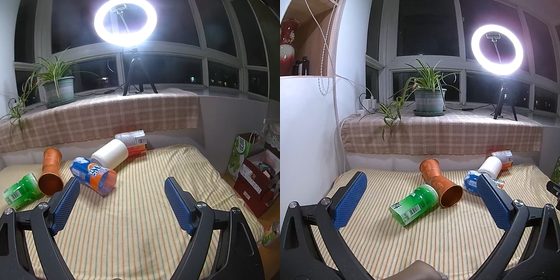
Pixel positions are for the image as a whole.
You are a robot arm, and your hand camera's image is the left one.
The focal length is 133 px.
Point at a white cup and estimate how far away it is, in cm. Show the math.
Pixel: (109, 153)
Edges: (103, 146), (117, 165)
Span in the image = sqrt((117 - 103)^2 + (165 - 146)^2) = 24 px
Actual span ≈ 7.0 cm
Depth = focal length * actual span / span in the image = 133 * 7.0 / 24 = 38.8 cm
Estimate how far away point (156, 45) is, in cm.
92.8
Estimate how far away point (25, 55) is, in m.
0.728
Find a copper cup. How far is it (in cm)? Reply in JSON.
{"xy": [50, 172], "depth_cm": 29.4}
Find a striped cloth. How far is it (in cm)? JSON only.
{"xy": [135, 226], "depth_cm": 21.8}
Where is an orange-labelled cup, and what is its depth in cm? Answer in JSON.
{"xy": [133, 139], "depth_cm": 40.6}
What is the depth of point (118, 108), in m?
0.421
